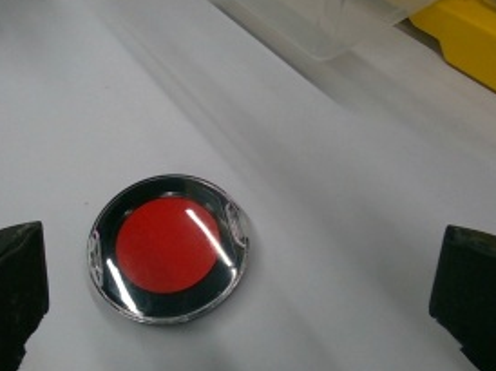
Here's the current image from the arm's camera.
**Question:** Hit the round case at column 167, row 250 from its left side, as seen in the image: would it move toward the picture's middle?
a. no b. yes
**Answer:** b.

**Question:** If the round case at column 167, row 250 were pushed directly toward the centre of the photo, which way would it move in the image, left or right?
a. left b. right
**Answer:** b.

